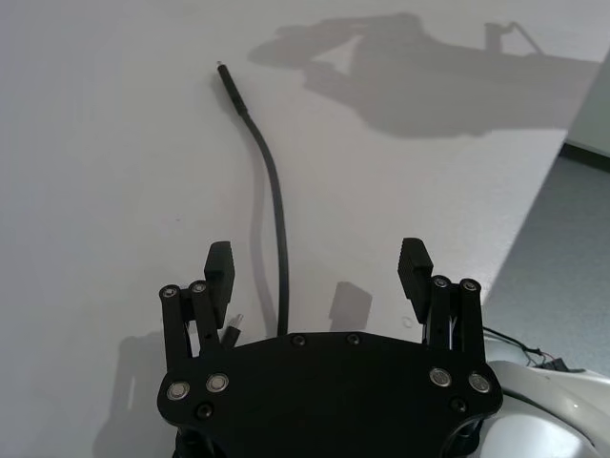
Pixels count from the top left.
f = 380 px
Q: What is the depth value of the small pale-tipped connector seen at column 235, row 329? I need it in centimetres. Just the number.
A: 21
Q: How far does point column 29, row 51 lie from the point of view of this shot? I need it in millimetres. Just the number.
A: 289
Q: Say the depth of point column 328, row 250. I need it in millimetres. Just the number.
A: 227
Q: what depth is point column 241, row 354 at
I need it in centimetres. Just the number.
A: 11
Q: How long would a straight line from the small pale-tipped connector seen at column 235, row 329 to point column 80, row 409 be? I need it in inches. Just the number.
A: 4
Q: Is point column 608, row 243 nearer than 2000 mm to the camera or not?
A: yes
